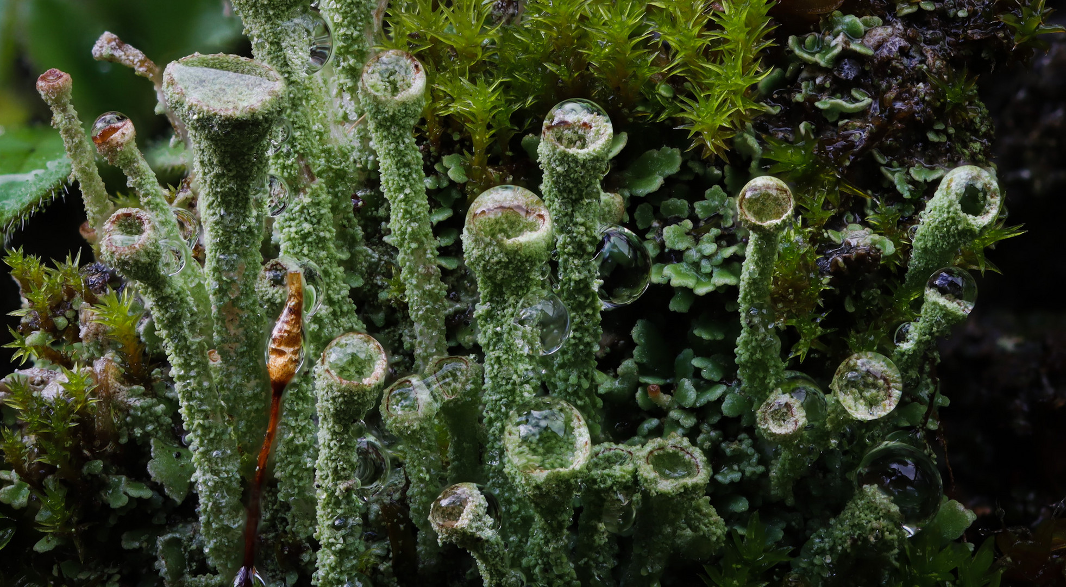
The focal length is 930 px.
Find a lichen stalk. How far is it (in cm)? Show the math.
Location: (230, 209)
Edges: (221, 56), (246, 446)
Apparent size = √((246 - 221)² + (446 - 56)²) = 391 px
True size ≈ 1.3 cm
Depth = focal length · true size / apparent size = 930 · 1.3 / 391 = 3.1 cm
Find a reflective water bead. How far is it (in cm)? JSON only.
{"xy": [904, 480], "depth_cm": 3.4}
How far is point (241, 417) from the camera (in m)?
0.034
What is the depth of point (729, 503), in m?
0.039
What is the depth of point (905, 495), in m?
0.034
